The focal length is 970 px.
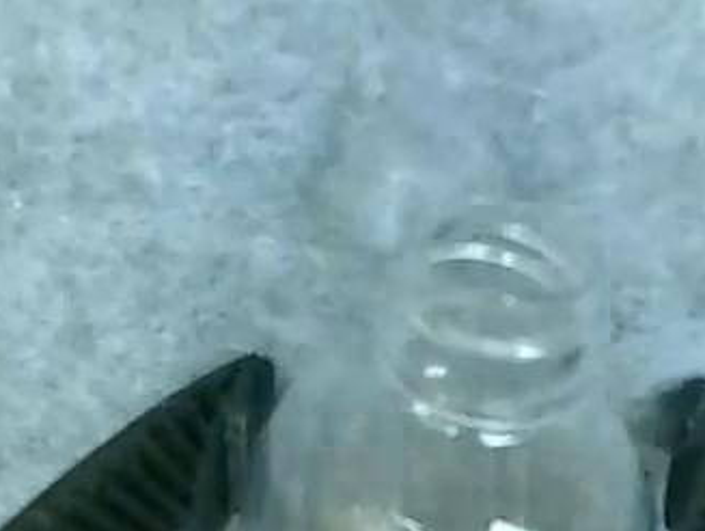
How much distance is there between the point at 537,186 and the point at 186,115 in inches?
1.48

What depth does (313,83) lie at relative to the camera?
0.321ft

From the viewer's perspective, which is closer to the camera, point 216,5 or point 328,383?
point 216,5

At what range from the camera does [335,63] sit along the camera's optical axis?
0.10 meters

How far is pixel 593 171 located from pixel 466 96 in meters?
0.02

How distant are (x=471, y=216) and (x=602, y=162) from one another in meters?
0.01

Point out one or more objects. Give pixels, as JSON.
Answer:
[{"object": "clear bottle", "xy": [490, 333]}]

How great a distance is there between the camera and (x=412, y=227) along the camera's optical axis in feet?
0.35

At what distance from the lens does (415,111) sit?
0.323ft

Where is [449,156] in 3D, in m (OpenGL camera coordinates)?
(0.010, 0.011, -0.101)

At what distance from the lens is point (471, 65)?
0.10 m

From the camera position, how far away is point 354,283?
110 mm

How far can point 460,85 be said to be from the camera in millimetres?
96

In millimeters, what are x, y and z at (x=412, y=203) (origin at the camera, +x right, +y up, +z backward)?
(6, 7, -104)

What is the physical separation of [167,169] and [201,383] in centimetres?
2.7

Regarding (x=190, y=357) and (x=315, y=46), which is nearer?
(x=315, y=46)

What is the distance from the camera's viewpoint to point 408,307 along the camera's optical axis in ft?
0.35
